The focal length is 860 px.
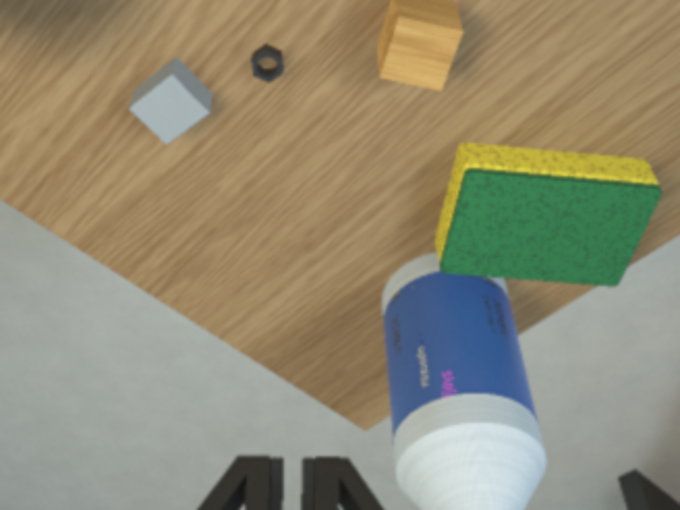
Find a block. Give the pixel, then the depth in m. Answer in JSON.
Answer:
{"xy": [419, 40], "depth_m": 0.347}

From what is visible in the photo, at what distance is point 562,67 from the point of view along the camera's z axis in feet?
1.262

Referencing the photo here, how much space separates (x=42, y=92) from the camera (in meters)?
0.385

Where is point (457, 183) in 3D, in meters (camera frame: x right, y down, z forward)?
(0.053, -0.032, 0.402)

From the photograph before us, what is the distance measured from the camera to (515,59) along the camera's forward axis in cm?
38.2

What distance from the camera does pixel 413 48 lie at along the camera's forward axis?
349mm

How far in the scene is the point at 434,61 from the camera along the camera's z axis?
13.88 inches

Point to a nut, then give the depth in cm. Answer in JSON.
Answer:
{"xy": [260, 69], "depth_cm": 37.8}

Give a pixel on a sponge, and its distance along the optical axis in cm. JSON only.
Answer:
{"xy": [544, 214], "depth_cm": 40.1}

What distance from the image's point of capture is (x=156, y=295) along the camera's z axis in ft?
1.518

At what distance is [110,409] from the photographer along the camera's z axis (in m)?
1.615

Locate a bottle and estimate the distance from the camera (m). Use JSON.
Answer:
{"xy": [461, 413], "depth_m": 0.365}

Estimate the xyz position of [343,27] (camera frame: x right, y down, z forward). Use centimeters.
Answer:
(0.1, -9.3, 37.1)

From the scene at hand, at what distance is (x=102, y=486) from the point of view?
1.773m
